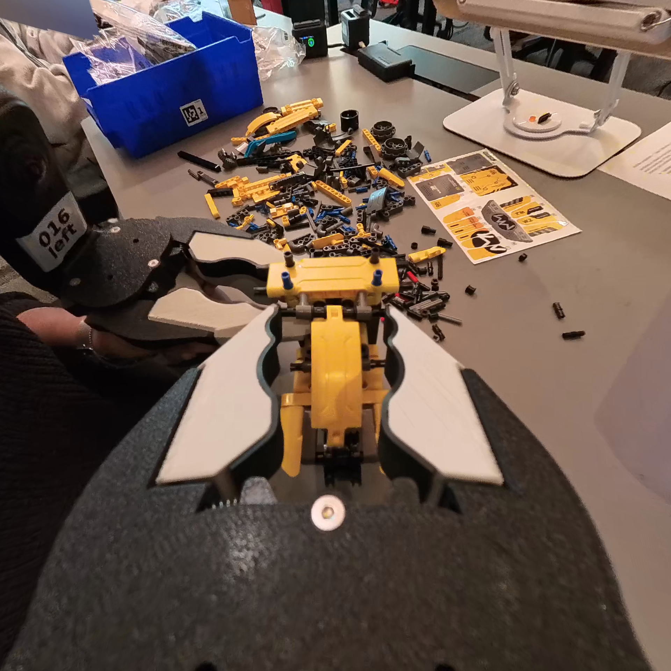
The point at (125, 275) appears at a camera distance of 16.8 cm.
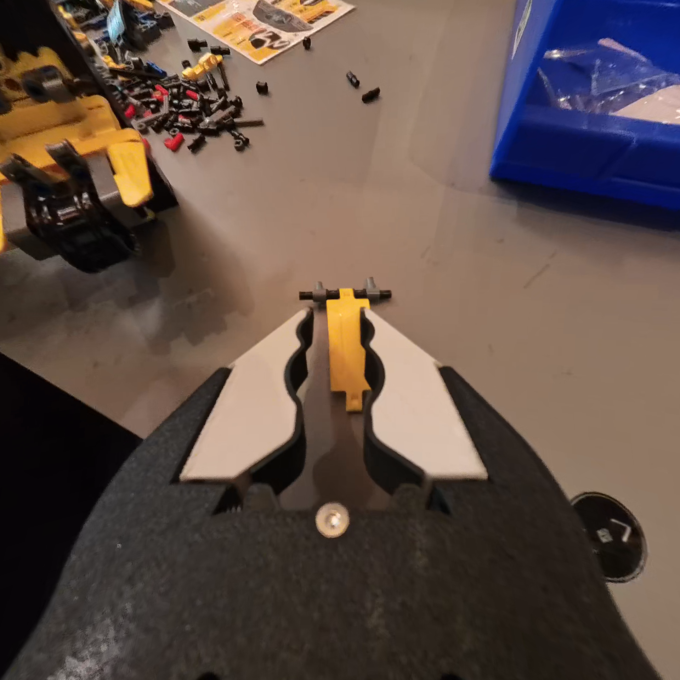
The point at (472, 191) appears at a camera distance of 20.4 cm.
